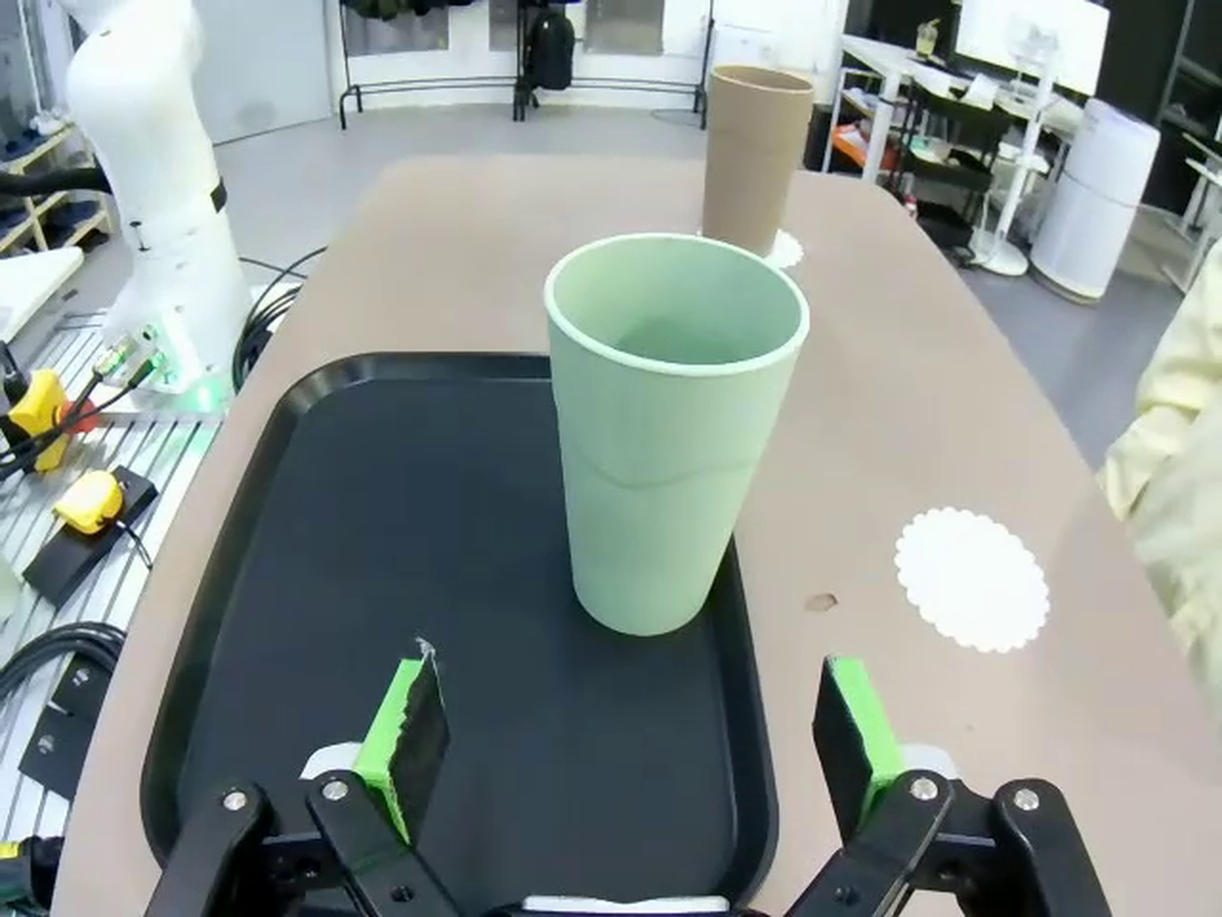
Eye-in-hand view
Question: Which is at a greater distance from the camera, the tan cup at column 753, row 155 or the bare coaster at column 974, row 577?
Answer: I'd go with the tan cup.

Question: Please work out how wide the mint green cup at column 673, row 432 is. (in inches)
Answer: Around 2.9 in across.

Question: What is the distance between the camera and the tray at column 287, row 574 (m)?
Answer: I'd estimate 0.321 m.

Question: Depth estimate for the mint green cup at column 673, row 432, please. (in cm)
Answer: The depth is 20.8 cm.

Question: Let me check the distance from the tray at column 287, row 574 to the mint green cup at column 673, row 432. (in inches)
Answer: Straight line: 8.8 in.

